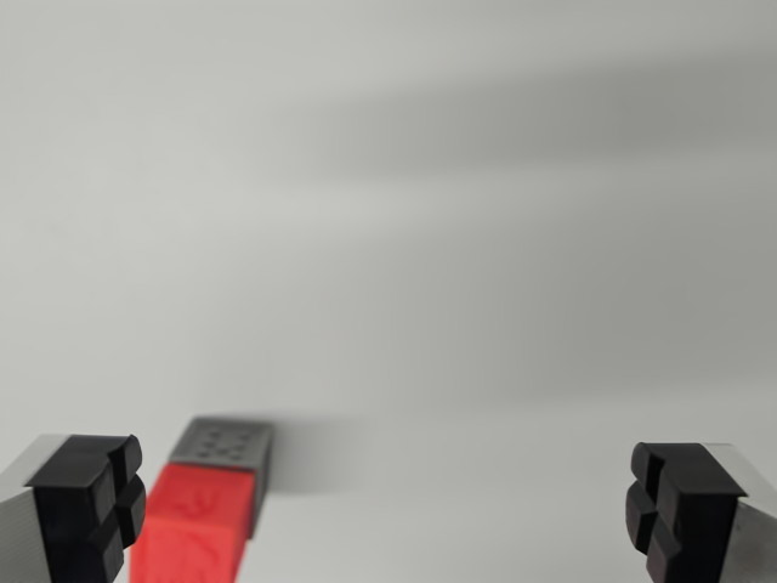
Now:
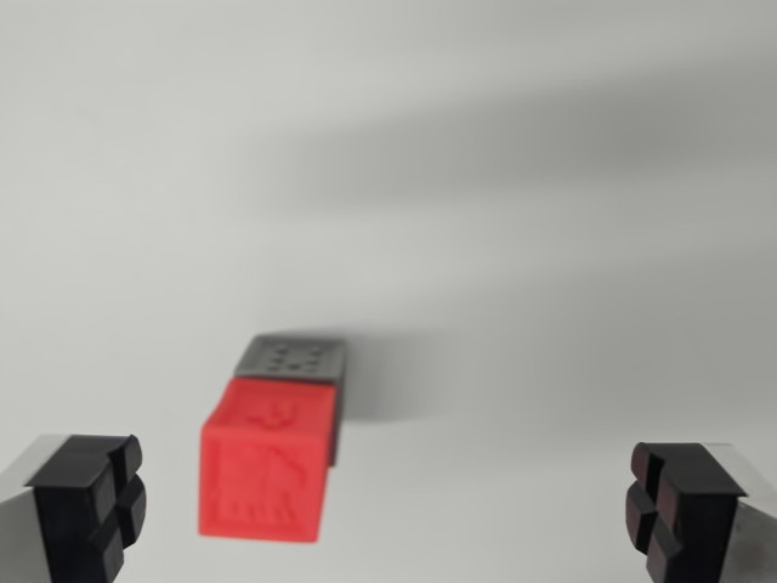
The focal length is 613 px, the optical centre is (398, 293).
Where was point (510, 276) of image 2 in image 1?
[416, 376]
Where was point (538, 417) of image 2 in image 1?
[439, 495]
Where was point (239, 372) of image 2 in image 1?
[173, 458]
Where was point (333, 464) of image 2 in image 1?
[251, 538]
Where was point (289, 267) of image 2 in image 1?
[226, 361]
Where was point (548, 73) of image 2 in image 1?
[449, 215]
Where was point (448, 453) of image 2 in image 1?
[360, 523]
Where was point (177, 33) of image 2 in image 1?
[138, 168]
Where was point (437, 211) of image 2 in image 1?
[355, 321]
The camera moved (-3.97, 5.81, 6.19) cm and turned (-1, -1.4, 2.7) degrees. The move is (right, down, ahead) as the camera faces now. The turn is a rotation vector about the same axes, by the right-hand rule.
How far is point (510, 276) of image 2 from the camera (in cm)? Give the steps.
Match in image 1: (416, 376)
Lens distortion: small
With the camera's turn undone = (416, 376) rotated by (1, 1.4, -2.7) degrees = (435, 364)
Disparity in y = 364 - 276 = 88 px
Pixels from centre = 364 - 293 = 71 px
Depth = (focal length * move down - pixels from centre * move ahead) / disparity = (613 * 5.81 - 71 * 6.19) / 88 = (3561.53 - 439.49) / 88 = 3122.04 / 88 = 35.5 cm
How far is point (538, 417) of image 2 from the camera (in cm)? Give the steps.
Match in image 1: (439, 495)
Lens distortion: small
With the camera's turn undone = (439, 495) rotated by (1, 1.4, -2.7) degrees = (463, 481)
Disparity in x = 463 - 538 = -75 px
Pixels from centre = 463 - 398 = 65 px
Depth = (focal length * move right - pixels from centre * move ahead) / disparity = (613 * (-3.97) - 65 * 6.19) / (-75) = (-2433.61 - 402.35) / (-75) = -2835.96 / (-75) = 37.8 cm
